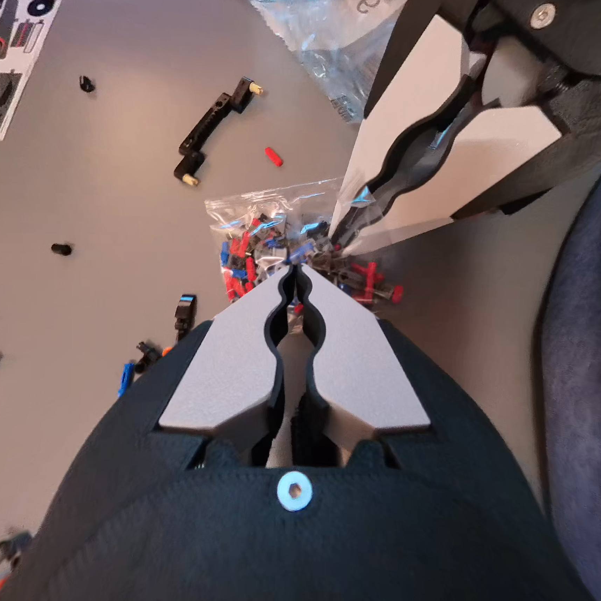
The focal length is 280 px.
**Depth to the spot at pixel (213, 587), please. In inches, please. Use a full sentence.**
The range from the camera to the spot at pixel (213, 587) is 1.6 in.

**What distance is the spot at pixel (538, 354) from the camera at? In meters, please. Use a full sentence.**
The camera is separated from the spot at pixel (538, 354) by 0.156 m.

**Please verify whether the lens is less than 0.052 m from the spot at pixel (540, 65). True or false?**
false

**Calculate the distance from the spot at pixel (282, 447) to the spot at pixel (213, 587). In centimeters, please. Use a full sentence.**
In the real scene, the spot at pixel (282, 447) and the spot at pixel (213, 587) are separated by 12.4 cm, point to point.

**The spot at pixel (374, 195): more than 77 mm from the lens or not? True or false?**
true

